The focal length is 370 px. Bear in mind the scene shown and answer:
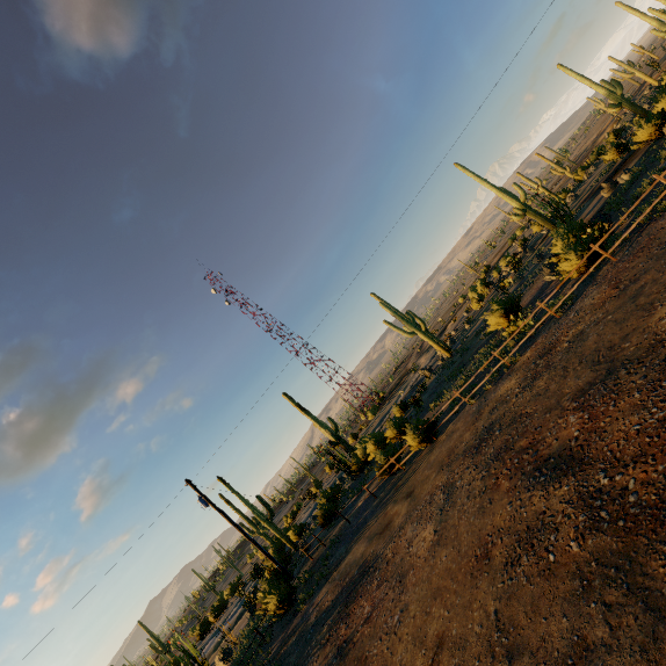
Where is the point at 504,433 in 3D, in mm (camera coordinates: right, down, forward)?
(4866, 2880, 10580)

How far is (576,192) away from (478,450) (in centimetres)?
5210

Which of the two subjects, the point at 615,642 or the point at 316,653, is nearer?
the point at 615,642

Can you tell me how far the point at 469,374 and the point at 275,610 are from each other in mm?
15972

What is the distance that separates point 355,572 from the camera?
45.0 ft

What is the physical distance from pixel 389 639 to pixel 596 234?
58.8ft

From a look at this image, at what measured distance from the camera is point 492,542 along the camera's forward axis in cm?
724

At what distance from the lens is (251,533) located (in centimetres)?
3991

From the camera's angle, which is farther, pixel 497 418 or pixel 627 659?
pixel 497 418

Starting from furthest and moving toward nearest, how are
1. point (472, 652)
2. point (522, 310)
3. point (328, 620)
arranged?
1. point (522, 310)
2. point (328, 620)
3. point (472, 652)

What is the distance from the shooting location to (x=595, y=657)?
13.2ft

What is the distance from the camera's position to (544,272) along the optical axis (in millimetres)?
21124

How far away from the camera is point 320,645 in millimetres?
11446

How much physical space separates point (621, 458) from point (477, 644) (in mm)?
3658

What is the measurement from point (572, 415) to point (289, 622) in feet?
53.5

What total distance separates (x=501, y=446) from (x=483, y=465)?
765 millimetres

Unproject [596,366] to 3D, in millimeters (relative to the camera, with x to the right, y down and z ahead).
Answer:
(6026, 778, 8590)

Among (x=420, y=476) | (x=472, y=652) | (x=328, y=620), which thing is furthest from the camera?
(x=420, y=476)

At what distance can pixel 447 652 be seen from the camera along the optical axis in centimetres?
614

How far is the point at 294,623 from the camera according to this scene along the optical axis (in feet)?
52.1

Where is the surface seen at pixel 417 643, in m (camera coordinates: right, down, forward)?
(1.64, 6.05, 7.08)

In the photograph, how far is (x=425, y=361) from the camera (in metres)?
66.6

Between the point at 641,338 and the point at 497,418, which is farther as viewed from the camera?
the point at 497,418
